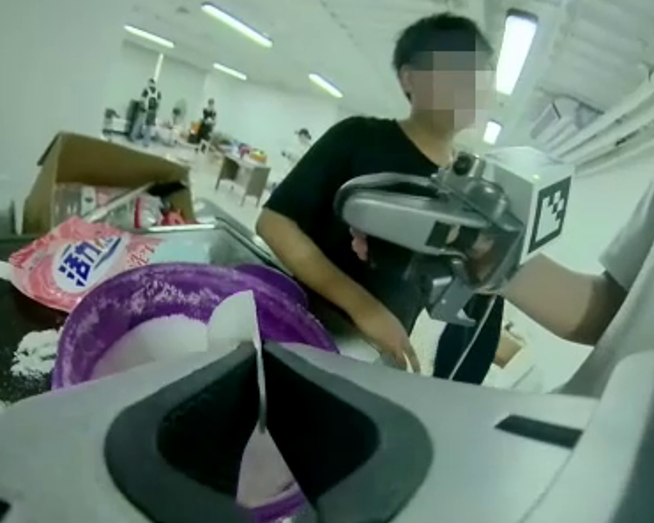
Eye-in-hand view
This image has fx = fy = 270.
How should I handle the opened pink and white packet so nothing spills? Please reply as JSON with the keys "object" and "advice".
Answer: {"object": "pink and white packet", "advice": "Lift it gently with the open end facing up, and avoid squeezing it."}
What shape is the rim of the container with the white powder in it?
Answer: Its rim is round.
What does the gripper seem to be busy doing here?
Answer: It seems to be scooping or handling white powder from a container.
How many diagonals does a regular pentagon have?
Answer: A regular pentagon has five diagonals.
Guess how far the spot @ x=234, y=320 is from the lens. [cm] Leave out the unit.
Answer: 12.9
what is distance of pixel x=25, y=223 to the camera
[cm] Leave out the unit.
Answer: 52.1
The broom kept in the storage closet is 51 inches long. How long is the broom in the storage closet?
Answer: 51 inches
